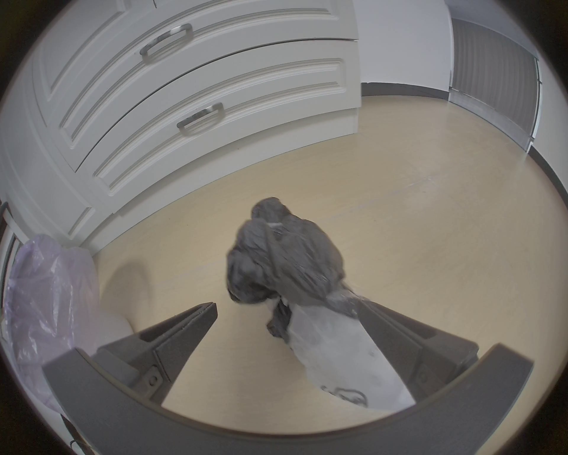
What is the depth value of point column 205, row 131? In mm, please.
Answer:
288 mm.
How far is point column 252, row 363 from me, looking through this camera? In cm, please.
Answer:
14 cm.
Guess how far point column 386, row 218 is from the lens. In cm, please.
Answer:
22 cm.
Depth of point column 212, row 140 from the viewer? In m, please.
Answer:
0.31 m.
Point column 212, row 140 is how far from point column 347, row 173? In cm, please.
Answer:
32 cm.
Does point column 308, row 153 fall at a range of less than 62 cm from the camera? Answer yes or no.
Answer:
Yes.
